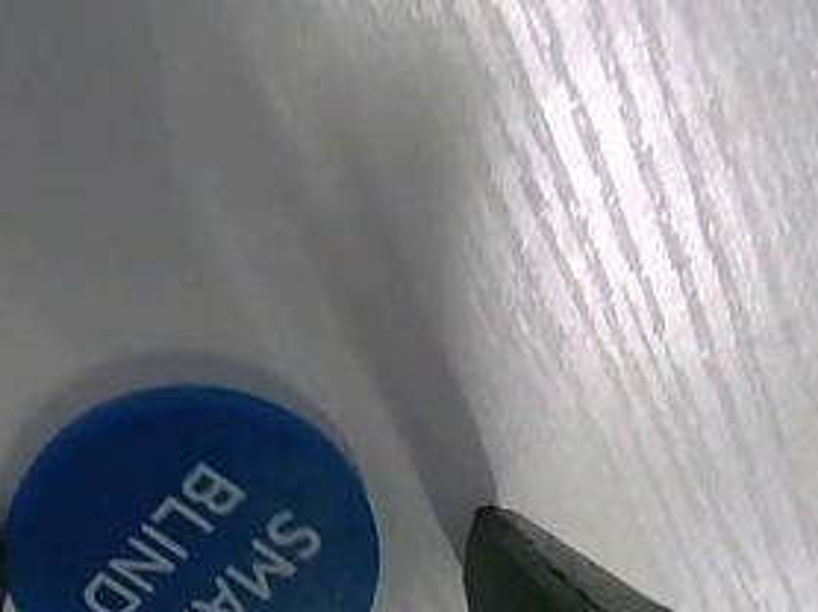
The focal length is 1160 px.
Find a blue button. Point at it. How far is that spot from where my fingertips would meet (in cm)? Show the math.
Where the fingertips would meet: at (230, 537), depth ≈ 14.9 cm
Blue button: at (192, 551), depth ≈ 14.8 cm
Ahead = object depth − fingertip depth = 14.8 − 14.9 = -0.1 cm
Right of the fingertips ≈ -0.5 cm
Down from the fingertips ≈ 0.2 cm
Distance = √(ahead² + right² + down²) = √((-0.1)² + (-0.5)² + 0.2²) = 0.5 cm
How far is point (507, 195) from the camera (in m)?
0.132
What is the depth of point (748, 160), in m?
0.130
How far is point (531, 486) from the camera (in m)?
0.147
